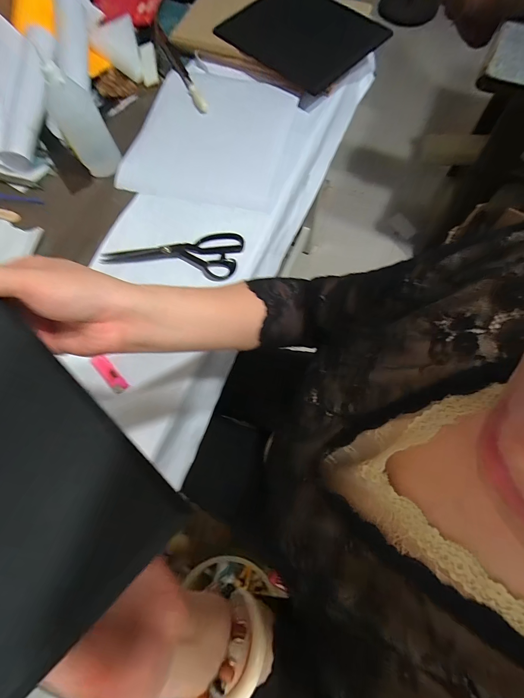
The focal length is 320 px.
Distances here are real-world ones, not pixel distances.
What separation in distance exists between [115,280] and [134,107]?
0.68 metres

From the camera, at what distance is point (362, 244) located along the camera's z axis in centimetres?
138.8

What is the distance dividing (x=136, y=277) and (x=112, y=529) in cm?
47.8

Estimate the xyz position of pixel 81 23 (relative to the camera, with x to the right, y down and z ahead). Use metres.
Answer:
(-0.386, -0.697, 0.679)

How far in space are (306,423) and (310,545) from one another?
0.11 m

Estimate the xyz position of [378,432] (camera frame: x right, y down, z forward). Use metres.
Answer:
(0.090, 0.064, 0.244)

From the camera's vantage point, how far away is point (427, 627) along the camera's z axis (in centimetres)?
18.0

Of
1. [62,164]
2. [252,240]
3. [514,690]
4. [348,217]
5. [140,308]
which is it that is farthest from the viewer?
[348,217]

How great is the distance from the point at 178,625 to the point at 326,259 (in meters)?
1.38

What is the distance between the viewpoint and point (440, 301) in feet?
0.78

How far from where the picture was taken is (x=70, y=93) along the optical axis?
51.2 centimetres

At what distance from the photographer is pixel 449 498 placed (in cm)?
19.0

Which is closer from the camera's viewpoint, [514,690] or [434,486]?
[514,690]

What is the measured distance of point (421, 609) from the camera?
186 mm

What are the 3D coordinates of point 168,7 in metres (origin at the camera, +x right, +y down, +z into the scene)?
(-0.241, -0.887, 0.821)

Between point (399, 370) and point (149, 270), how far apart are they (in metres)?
0.46

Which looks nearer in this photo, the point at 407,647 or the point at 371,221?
the point at 407,647

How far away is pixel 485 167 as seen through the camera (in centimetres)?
92.5

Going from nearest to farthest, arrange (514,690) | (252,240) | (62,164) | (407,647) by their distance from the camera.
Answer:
(514,690) < (407,647) < (252,240) < (62,164)

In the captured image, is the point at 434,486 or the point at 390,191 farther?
the point at 390,191

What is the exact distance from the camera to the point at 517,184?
0.95 meters

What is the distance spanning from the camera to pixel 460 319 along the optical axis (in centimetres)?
23.0

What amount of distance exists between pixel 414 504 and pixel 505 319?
0.440 feet
